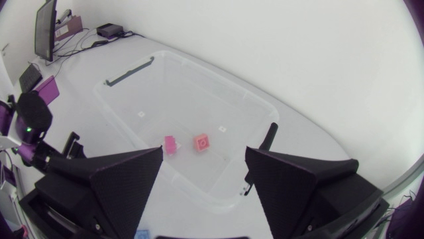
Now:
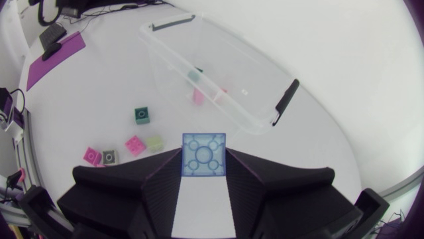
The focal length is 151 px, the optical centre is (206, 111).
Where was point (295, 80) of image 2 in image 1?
[273, 124]
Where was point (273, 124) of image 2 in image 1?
[245, 193]
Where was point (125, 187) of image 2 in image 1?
on the gripper
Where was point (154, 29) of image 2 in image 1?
[110, 85]
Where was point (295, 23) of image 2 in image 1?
[271, 38]
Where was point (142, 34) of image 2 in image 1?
[95, 97]
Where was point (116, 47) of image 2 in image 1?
[88, 94]
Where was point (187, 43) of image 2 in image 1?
[152, 88]
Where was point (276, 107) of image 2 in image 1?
[245, 179]
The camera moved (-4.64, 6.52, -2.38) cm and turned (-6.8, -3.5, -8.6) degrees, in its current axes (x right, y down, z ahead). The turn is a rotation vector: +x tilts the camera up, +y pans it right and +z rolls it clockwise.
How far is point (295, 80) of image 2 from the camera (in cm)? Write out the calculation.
In image 1: (273, 124)
Lens distortion: too large to triangulate
Depth by eye ≈ 22.3 cm
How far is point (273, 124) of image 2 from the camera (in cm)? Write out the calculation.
In image 1: (245, 193)
Lens distortion: too large to triangulate
Depth by eye ≈ 17.9 cm
